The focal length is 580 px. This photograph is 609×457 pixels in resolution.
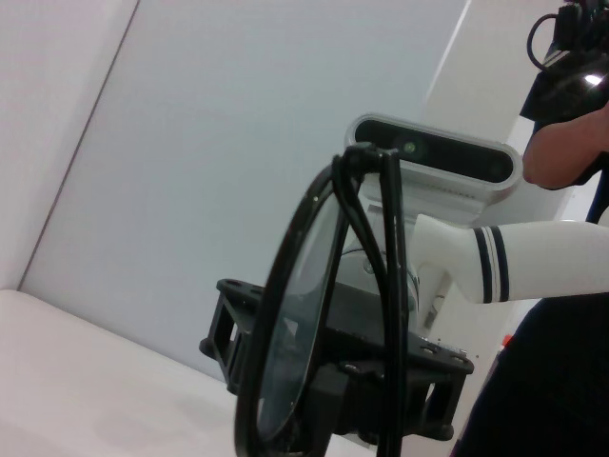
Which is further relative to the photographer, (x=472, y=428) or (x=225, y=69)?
(x=472, y=428)

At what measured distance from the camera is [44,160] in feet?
2.218

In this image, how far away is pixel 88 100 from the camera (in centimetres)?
71.7

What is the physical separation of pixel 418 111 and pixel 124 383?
1.504 feet

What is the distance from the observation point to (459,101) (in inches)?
67.64

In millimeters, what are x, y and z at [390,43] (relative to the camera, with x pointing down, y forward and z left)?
(-228, 706, -112)

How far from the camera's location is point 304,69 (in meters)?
0.713

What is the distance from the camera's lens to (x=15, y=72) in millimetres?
563

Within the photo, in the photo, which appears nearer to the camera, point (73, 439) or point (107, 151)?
point (73, 439)

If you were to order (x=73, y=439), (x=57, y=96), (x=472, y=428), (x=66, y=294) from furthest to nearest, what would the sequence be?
(x=472, y=428), (x=66, y=294), (x=57, y=96), (x=73, y=439)

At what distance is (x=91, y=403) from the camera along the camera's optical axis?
0.541 meters

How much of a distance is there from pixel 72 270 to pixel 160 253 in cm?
11.4

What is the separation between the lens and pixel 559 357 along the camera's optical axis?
84.1cm

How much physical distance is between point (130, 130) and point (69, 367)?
300mm

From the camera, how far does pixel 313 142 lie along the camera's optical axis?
714mm

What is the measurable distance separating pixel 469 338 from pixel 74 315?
1.301 m

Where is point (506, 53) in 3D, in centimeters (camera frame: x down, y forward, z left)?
(-52.3, 172.1, -61.2)

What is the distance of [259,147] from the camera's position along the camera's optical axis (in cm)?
71.9

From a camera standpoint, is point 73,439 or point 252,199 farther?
point 252,199

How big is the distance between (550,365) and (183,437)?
56.3 cm

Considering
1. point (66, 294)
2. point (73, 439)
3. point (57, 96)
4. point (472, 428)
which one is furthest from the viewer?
point (472, 428)

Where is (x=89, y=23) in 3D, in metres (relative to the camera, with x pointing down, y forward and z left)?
(-0.234, 0.658, 0.234)

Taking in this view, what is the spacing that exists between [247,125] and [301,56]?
10.6 centimetres
